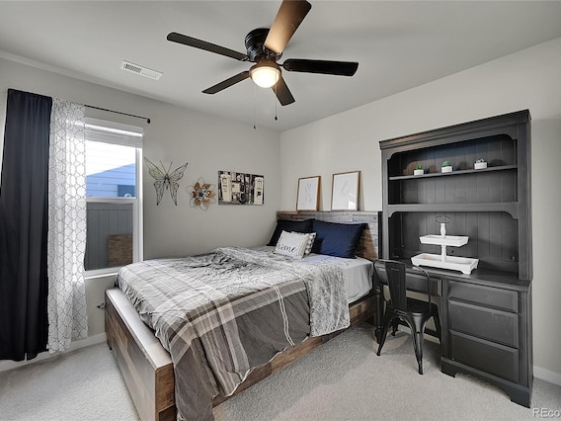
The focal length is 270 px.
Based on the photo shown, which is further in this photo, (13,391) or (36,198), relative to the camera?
(36,198)

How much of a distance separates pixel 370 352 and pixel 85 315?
108 inches

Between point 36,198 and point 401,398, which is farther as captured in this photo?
point 36,198

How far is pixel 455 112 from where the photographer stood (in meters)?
2.59

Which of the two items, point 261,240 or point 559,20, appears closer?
point 559,20

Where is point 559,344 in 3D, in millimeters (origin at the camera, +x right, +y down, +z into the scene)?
(2116, 1014, 2046)

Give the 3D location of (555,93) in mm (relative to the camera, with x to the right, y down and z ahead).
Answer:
(2123, -904, 2082)

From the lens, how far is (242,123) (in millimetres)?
3986

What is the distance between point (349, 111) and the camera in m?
3.48

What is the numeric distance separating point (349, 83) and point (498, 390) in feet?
9.42

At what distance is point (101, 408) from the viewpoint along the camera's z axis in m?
1.82

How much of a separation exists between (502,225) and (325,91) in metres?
2.11

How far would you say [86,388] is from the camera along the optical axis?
2.03 m

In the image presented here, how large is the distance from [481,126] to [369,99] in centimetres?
130

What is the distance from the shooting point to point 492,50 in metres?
2.21

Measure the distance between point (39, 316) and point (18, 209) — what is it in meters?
0.96

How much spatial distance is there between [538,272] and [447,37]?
1.96 meters

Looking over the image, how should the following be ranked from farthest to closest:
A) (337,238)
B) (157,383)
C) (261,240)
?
(261,240) > (337,238) > (157,383)

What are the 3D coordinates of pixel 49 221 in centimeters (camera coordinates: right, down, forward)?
(-207, 10, 241)

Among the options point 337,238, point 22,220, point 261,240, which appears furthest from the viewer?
point 261,240

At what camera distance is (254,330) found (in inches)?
70.4

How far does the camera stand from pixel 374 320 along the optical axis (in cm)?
290

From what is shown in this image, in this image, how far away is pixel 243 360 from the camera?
1.67 m
